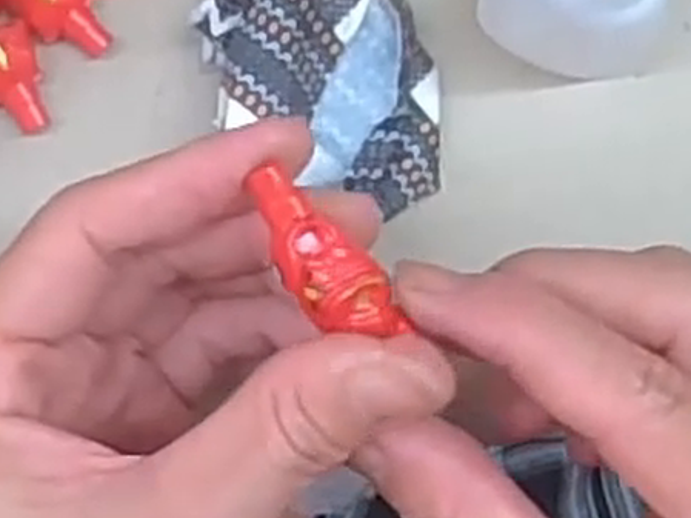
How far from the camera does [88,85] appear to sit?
27.6 cm

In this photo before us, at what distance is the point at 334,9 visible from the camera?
263 mm

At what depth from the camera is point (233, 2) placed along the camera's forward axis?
261mm

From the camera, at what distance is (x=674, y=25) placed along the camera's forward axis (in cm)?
28.9

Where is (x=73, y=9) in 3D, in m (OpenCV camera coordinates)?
(-0.061, -0.056, 0.269)

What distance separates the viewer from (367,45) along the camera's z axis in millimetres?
269

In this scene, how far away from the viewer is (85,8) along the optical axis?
0.888ft

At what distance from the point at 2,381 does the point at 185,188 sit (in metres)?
0.044

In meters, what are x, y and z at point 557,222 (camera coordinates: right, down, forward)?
(0.047, -0.009, 0.283)

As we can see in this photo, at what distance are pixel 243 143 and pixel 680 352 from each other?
80 mm

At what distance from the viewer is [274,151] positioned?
0.209 meters

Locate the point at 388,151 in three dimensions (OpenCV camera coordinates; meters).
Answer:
(0.009, -0.024, 0.270)

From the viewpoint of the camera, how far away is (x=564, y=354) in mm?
198

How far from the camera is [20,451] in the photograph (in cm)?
20.1

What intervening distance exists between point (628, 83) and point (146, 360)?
0.417 feet

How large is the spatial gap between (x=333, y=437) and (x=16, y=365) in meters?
0.054
